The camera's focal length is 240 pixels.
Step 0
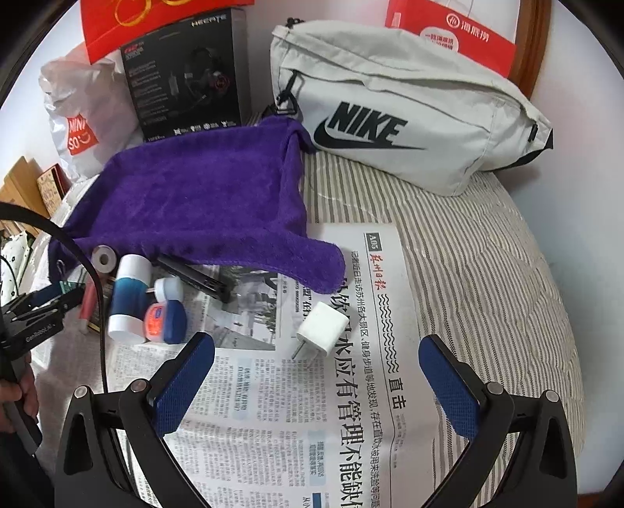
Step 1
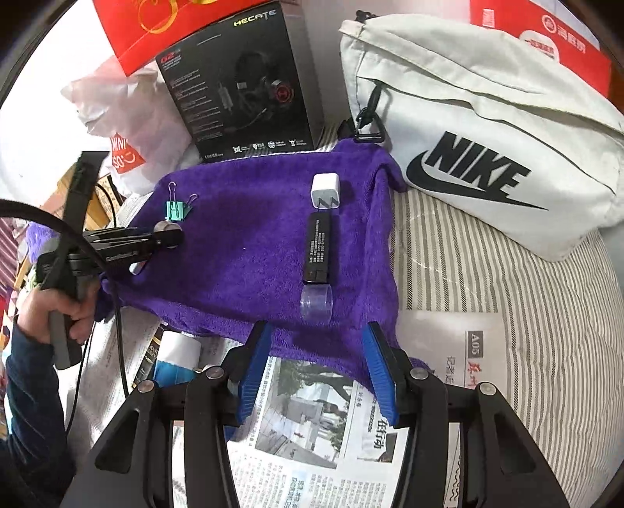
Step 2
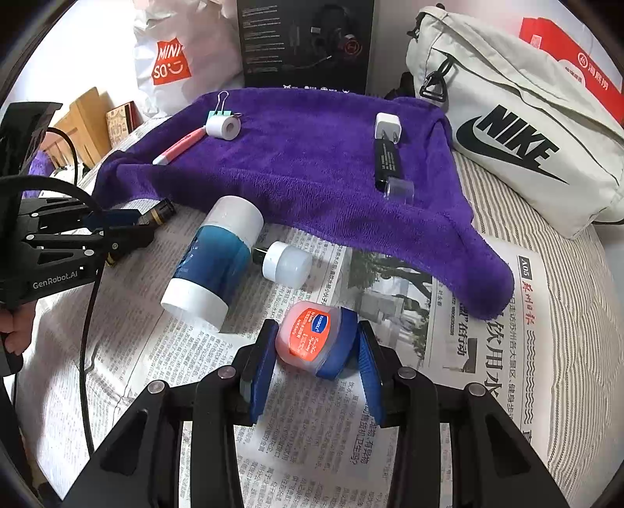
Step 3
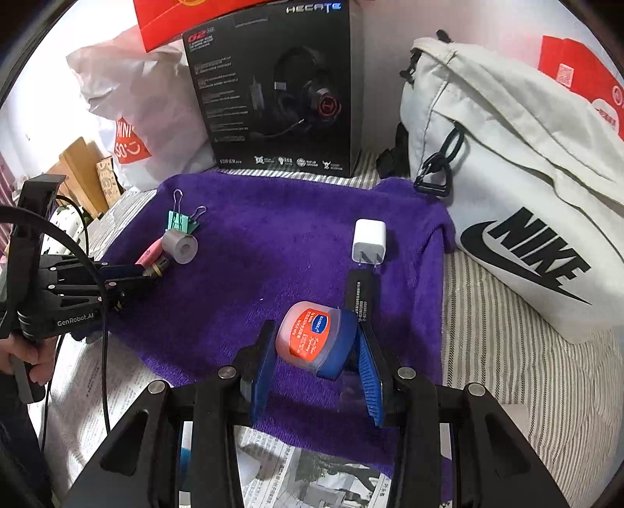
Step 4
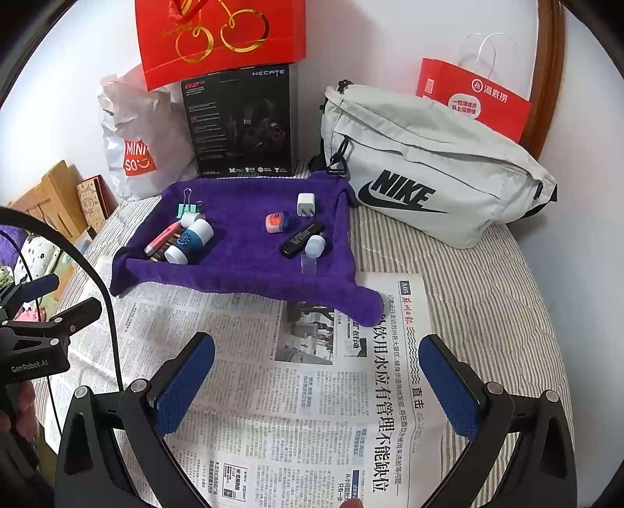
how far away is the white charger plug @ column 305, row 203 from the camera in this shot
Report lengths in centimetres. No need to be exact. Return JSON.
{"result_cm": 36}
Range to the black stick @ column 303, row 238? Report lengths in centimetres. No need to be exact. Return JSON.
{"result_cm": 33}
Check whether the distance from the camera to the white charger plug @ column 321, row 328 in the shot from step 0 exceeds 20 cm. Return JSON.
{"result": false}
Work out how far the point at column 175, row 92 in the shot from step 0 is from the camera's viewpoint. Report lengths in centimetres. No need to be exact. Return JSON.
{"result_cm": 27}
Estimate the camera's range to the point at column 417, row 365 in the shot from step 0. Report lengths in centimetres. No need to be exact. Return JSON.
{"result_cm": 16}
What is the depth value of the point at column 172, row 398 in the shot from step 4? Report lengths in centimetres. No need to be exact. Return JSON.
{"result_cm": 6}
